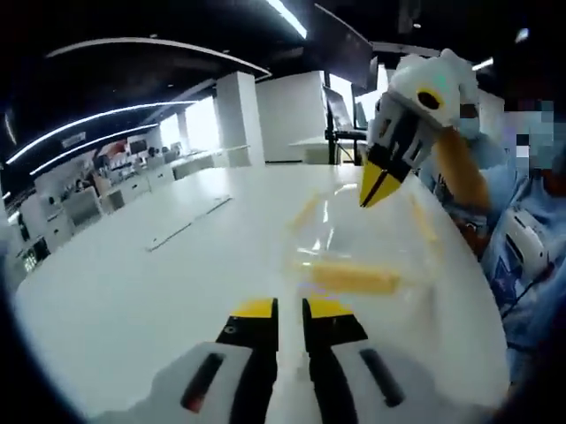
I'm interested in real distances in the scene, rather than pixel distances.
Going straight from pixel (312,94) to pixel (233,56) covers 218 cm.
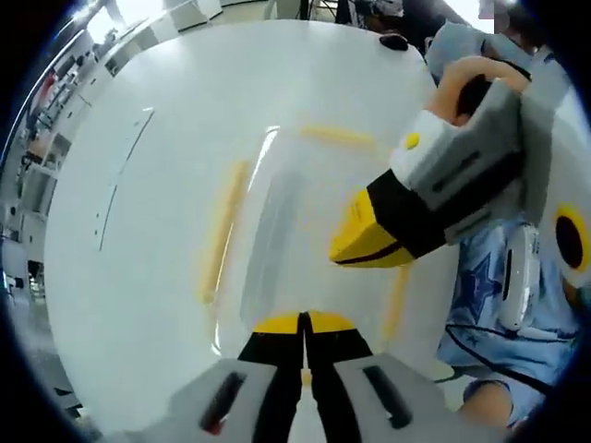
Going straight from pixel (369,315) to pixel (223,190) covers 23 cm.
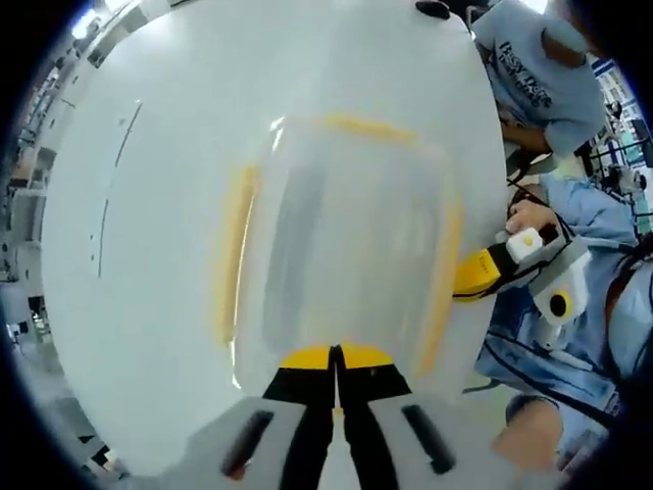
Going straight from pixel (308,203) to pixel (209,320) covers 16 cm.
